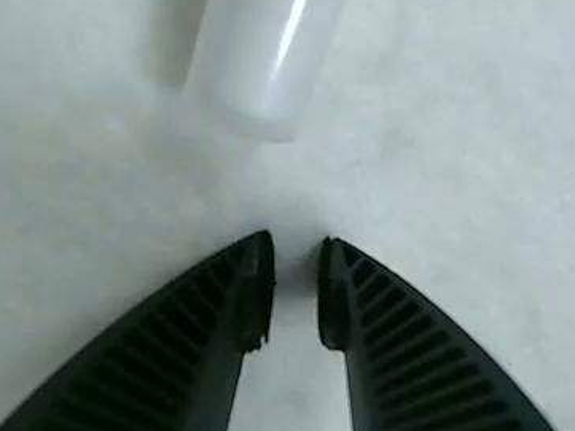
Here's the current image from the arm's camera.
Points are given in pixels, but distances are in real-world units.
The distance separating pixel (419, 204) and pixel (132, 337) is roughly 66 millimeters.
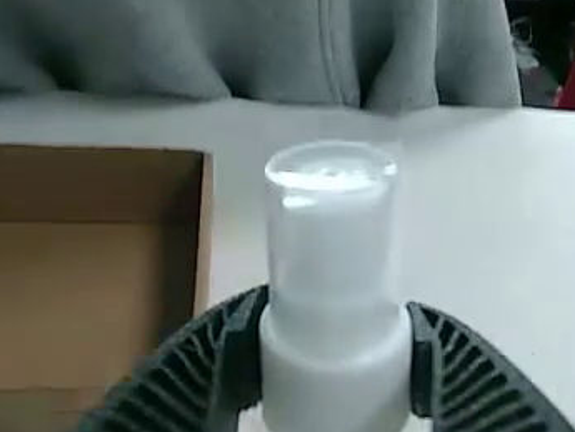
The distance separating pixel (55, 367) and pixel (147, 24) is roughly 226 millimeters.
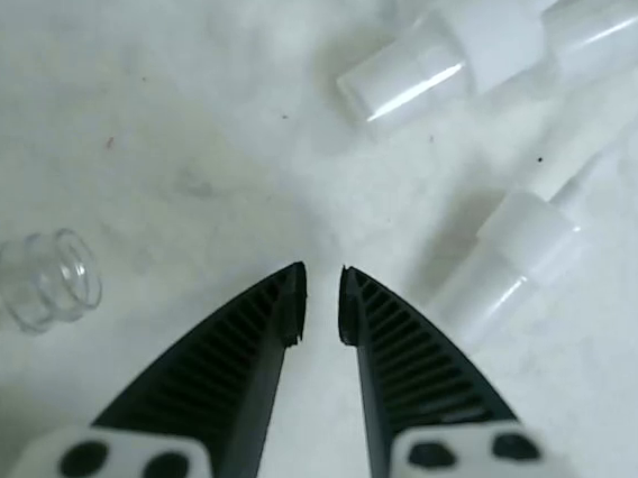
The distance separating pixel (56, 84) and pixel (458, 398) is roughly 115 millimeters.
